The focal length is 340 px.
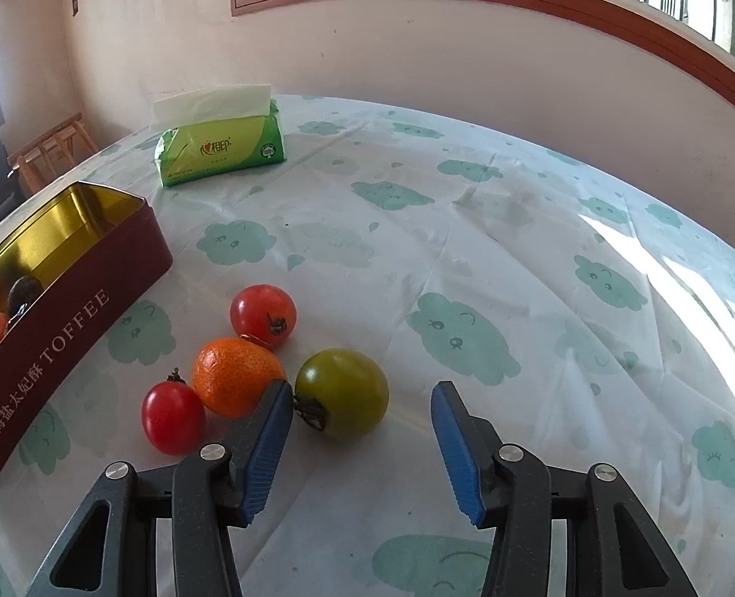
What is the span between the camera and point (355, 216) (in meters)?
0.24

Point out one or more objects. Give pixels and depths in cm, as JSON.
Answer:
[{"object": "green tomato", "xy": [343, 392], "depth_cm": 11.0}]

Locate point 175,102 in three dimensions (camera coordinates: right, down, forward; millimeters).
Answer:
(-195, -201, 260)

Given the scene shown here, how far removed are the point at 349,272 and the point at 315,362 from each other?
0.09 m

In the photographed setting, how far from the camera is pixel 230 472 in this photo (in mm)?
68

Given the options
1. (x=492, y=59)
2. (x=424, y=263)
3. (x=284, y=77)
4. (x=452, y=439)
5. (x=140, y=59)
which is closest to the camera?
(x=452, y=439)

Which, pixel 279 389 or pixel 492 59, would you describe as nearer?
pixel 279 389

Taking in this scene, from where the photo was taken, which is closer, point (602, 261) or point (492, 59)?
point (602, 261)

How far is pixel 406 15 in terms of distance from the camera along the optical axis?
510 millimetres

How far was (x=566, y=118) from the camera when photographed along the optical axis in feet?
1.61

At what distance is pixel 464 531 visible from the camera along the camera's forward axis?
10.4 cm

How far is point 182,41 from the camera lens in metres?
0.81

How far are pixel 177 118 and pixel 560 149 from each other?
0.64 m

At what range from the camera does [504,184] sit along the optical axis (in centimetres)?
29.1

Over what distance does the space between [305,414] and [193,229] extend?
19.4 centimetres

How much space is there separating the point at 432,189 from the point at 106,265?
0.25 meters

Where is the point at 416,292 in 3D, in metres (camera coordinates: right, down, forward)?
(0.028, -0.003, 0.191)

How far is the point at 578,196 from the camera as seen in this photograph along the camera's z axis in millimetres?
290
